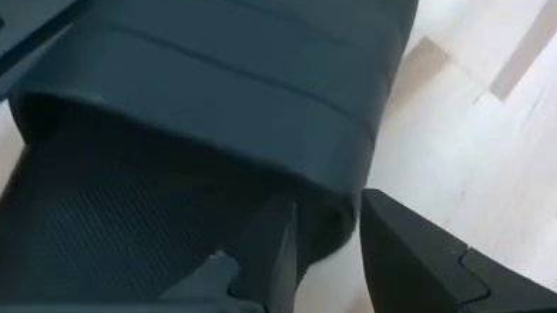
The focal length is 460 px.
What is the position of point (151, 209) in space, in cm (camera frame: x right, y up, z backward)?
(-3.6, -1.5, -13.2)

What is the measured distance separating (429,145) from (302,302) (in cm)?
7.8

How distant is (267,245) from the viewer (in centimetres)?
7.5

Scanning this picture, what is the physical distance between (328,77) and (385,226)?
0.059 meters

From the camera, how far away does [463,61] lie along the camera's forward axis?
19.7cm

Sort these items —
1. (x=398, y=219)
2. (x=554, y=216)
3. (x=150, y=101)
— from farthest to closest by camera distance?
(x=554, y=216)
(x=150, y=101)
(x=398, y=219)

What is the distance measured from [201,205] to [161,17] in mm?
54

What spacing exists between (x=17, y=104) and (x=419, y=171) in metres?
0.138

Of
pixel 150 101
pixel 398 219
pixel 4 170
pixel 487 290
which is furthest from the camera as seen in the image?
pixel 4 170

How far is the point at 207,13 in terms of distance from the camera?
0.134 metres

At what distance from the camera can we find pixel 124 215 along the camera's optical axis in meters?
0.131

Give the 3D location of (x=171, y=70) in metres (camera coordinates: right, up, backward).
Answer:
(-0.028, 0.023, -0.122)

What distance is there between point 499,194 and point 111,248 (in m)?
0.143

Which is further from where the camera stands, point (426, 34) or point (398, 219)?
point (426, 34)

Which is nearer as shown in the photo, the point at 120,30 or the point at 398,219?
the point at 398,219

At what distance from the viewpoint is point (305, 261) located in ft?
0.486

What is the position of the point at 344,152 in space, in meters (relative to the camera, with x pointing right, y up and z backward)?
(0.018, 0.001, -0.125)

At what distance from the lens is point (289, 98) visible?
12.5 centimetres

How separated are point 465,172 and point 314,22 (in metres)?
0.089

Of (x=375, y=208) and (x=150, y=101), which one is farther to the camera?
(x=150, y=101)

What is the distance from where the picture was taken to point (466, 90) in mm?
193

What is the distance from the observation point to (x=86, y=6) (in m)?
0.182

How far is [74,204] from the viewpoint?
132 millimetres
